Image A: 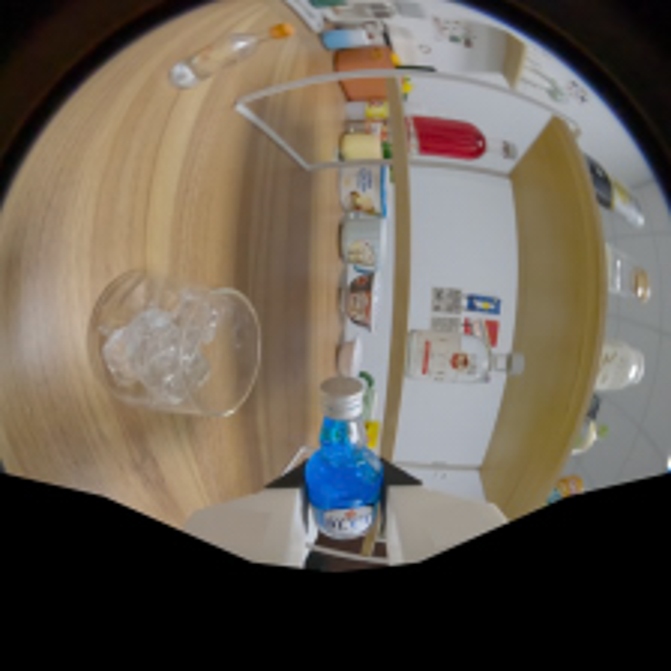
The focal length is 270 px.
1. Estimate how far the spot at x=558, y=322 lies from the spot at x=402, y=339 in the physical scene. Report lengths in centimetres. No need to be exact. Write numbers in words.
Eighteen centimetres.
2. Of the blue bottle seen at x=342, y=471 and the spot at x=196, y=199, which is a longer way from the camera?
The spot at x=196, y=199.
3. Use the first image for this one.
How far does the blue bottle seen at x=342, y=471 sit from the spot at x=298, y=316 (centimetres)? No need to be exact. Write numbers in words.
Thirty-one centimetres.
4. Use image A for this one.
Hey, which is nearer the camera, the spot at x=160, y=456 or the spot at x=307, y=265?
The spot at x=160, y=456.
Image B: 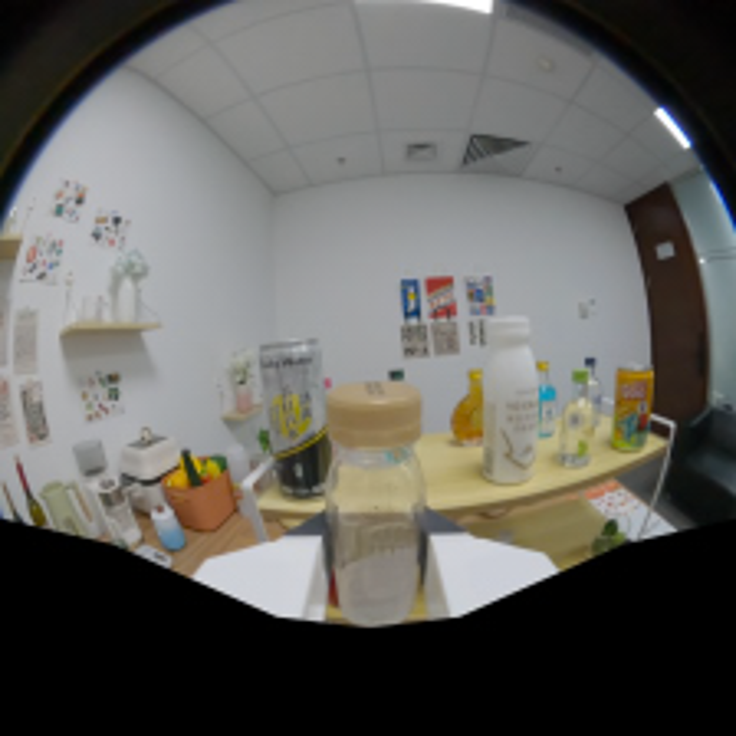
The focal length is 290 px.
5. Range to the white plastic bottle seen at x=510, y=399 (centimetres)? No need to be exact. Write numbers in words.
Twenty-one centimetres.
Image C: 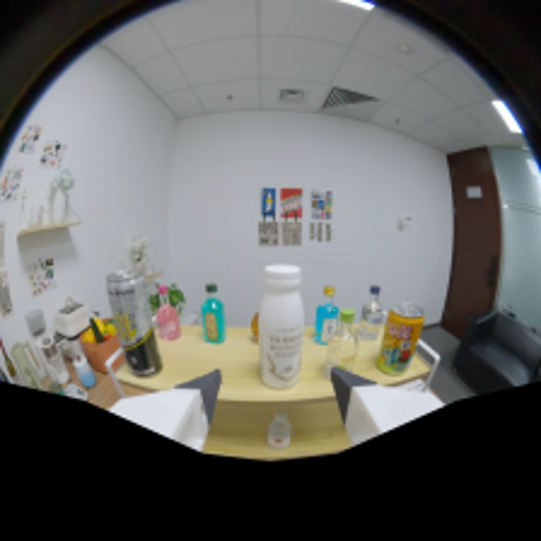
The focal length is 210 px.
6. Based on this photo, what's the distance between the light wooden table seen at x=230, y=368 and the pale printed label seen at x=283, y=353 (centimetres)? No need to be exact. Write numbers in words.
Ten centimetres.
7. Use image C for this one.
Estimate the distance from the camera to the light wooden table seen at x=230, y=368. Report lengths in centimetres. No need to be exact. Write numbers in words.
Twenty-seven centimetres.
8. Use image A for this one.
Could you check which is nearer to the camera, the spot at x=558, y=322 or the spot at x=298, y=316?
The spot at x=558, y=322.
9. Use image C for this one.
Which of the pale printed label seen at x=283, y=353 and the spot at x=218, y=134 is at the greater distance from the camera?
The spot at x=218, y=134.
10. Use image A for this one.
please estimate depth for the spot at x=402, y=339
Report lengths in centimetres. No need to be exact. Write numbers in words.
Sixteen centimetres.
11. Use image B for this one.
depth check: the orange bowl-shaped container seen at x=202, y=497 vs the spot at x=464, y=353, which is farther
The spot at x=464, y=353.
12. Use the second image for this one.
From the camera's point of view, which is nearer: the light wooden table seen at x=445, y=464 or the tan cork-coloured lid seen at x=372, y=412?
The tan cork-coloured lid.
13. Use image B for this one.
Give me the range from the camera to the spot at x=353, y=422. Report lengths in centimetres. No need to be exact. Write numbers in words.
Nine centimetres.
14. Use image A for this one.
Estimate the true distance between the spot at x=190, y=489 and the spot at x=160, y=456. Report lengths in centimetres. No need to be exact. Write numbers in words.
Five centimetres.
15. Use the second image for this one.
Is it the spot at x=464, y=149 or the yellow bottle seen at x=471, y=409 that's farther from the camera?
The spot at x=464, y=149.
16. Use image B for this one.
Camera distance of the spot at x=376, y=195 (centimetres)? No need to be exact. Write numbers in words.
One hundred ninety-six centimetres.
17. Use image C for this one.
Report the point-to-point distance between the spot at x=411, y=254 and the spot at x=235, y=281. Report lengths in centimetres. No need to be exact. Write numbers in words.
Two hundred five centimetres.
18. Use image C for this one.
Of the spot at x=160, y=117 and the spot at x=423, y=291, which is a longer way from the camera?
The spot at x=423, y=291.
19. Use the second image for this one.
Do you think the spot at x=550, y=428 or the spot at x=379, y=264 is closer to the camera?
The spot at x=550, y=428.
